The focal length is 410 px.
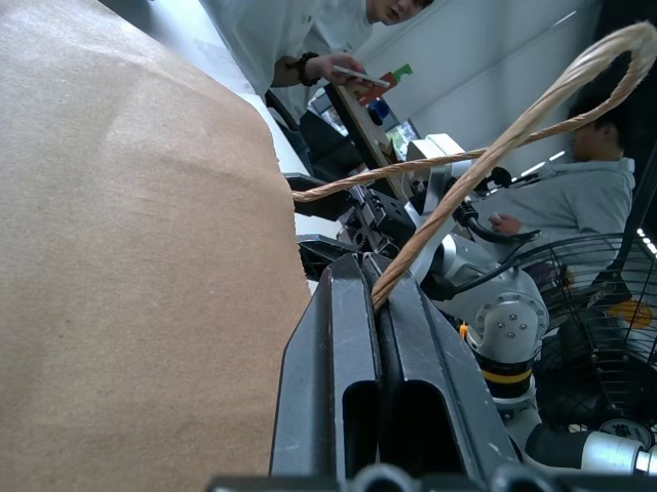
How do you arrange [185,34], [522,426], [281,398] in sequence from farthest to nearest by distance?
[185,34]
[522,426]
[281,398]

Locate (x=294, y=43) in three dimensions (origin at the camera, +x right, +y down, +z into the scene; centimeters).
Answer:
(-8.5, -48.6, 97.1)

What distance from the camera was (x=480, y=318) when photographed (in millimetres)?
339

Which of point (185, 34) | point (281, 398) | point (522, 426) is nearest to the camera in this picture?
point (281, 398)

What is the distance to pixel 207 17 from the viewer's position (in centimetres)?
67.3

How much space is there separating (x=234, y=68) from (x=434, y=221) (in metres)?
0.678

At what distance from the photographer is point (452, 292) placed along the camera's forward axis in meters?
0.322

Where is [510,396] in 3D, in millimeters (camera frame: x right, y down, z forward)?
(160, 133, 359)

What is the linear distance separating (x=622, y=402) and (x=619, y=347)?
0.076 meters

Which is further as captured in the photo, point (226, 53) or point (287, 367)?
point (226, 53)

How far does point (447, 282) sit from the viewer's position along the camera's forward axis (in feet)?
1.053

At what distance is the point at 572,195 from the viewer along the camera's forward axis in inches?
50.05

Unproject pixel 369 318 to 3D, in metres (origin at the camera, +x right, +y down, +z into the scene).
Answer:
(0.007, 0.012, 0.069)

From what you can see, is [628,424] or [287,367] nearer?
[287,367]

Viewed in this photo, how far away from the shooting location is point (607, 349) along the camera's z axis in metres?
0.524

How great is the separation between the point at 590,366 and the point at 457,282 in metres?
0.332

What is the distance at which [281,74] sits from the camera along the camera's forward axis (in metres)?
0.984

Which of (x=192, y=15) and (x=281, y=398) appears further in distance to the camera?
(x=192, y=15)

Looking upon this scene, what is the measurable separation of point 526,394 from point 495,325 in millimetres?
81

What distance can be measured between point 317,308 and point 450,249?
0.261 metres

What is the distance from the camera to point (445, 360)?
0.065 m

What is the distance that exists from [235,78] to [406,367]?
0.659m

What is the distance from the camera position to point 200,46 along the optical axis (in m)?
0.551
